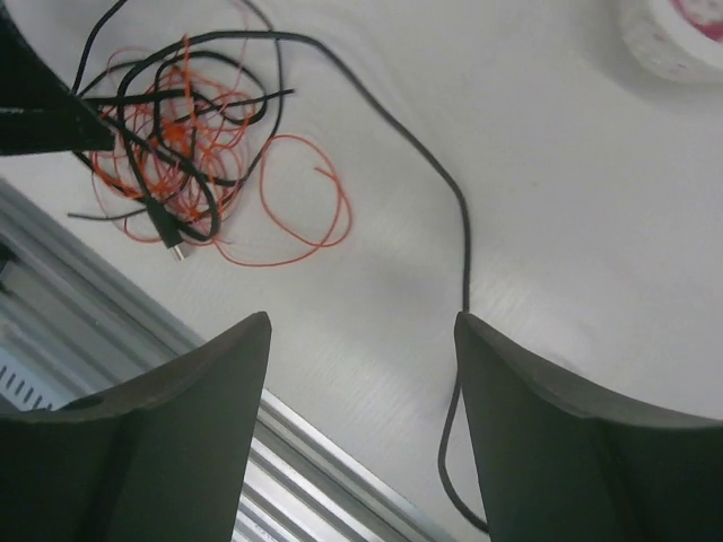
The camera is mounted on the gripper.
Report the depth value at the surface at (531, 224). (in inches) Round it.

13 in

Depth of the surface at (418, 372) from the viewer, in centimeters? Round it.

35 cm

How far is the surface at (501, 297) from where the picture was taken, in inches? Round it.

13 in

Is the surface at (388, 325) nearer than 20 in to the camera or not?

Yes

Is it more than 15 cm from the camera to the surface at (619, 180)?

Yes

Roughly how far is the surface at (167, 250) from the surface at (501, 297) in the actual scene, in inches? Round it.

11 in

